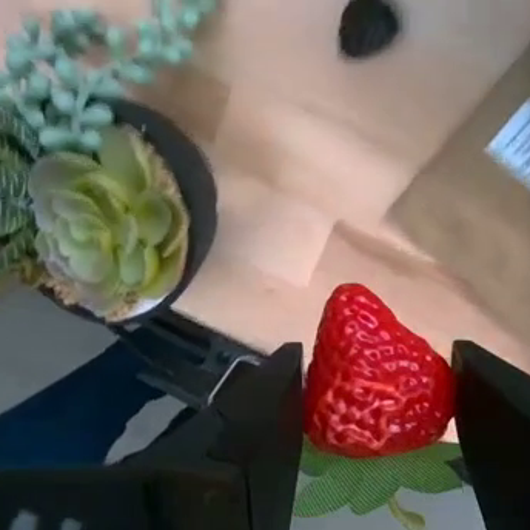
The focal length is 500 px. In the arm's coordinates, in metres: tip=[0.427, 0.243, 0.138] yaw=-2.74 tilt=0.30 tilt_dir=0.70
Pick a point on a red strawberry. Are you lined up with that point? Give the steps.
Red strawberry: pixel (379, 378)
Where the gripper would land: (384, 363)
Offset right in the picture ≈ 0.001 m
Offset up in the picture ≈ 0.006 m (measured parallel to the ground, though from here the point appears below the landing spot)
Picture right, in the arm's axes = (cos(yaw), sin(yaw)) = (cos(-2.74), sin(-2.74)) = (-0.920, -0.391)
Picture up, in the arm's axes = (-sin(yaw), cos(yaw)) = (0.391, -0.920)
Move = offset right × picture right + offset up × picture up = 0.001 × (-0.920, -0.391) + 0.006 × (0.391, -0.920) = (0.001, -0.006) m
Goal = tip + move = (0.427, 0.243) + (0.001, -0.006) = (0.428, 0.237) m
Distance to move = √(0.001² + (-0.006)²) = 0.006 m
Lined up (within 0.02 m)? 0.006 < 0.02, so yes
